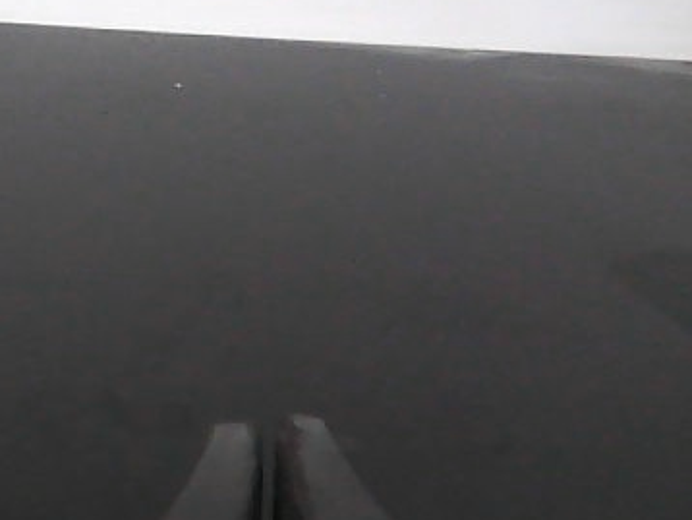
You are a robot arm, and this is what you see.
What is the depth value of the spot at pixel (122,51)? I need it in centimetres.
76.2
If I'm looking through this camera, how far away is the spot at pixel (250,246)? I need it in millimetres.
514
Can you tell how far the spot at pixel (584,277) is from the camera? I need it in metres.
0.523
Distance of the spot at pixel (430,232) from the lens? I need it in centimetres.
54.7
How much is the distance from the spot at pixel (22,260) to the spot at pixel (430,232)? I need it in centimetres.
22.4
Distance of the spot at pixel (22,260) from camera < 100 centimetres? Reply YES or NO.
YES.
